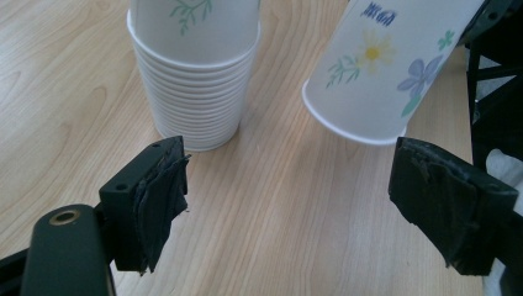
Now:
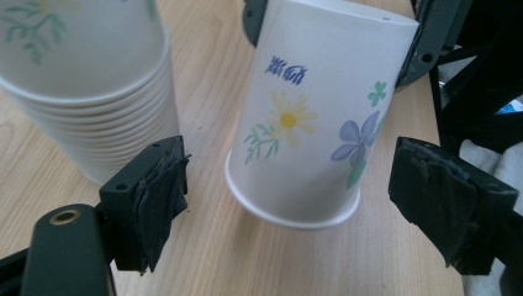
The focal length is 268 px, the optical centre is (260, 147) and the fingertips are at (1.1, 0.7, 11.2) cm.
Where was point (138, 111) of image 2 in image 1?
[226, 83]
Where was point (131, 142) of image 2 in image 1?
[212, 108]
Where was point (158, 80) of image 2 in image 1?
[245, 63]
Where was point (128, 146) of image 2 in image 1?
[209, 111]
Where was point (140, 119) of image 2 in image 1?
[225, 90]
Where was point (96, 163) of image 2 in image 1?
[179, 121]
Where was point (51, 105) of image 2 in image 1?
[164, 64]
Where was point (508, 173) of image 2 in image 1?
out of view
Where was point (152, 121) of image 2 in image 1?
[233, 94]
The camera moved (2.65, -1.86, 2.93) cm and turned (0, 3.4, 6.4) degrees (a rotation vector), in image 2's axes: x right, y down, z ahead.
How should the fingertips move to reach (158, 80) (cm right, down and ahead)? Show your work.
Match in image 1: (245, 63)
Lens distortion: small
Without the rotation = (245, 63) rotated by (0, -3.4, -6.4) degrees = (220, 66)
Parallax in x = 220 − 158 = 62 px
Pixels from centre = 220 − 260 = -40 px
Depth = (focal length × move right − pixels from centre × move ahead) ÷ parallax = (268 × 2.65 − (-40) × 2.93) ÷ 62 = (710.2 − (-117.2)) ÷ 62 = 827.4 ÷ 62 = 13.3 cm
Right of the camera = (x − centre x) × depth ÷ focal length = (158 − 260) × 13.3 ÷ 268 = -5.1 cm
Down from the camera = (y − centre y) × depth ÷ focal length = (80 − 147) × 13.3 ÷ 268 = -3.3 cm
Offset = (right, down, depth) − fingertips = (-5.1, -3.3, 13.3) − (1.1, 0.7, 11.2) = (-6.2, -4.0, 2.1) cm
Is that point where the fingertips would close? no
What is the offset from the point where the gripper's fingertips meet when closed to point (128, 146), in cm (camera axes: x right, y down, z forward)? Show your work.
Match in image 1: (209, 111)
Lens distortion: small
Without the rotation = (209, 111) rotated by (0, -3.4, -6.4) degrees = (189, 117)
Parallax in x = 189 − 128 = 61 px
Pixels from centre = 189 − 260 = -71 px
Depth = (focal length × move right − pixels from centre × move ahead) ÷ parallax = (268 × 2.65 − (-71) × 2.93) ÷ 61 = (710.2 − (-208.03)) ÷ 61 = 918.23 ÷ 61 = 15.1 cm
Right of the camera = (x − centre x) × depth ÷ focal length = (128 − 260) × 15.1 ÷ 268 = -7.4 cm
Down from the camera = (y − centre y) × depth ÷ focal length = (146 − 147) × 15.1 ÷ 268 = -0.1 cm
Offset = (right, down, depth) − fingertips = (-7.4, -0.1, 15.1) − (1.1, 0.7, 11.2) = (-8.5, -0.8, 3.9) cm
Is that point where the fingertips would close? no
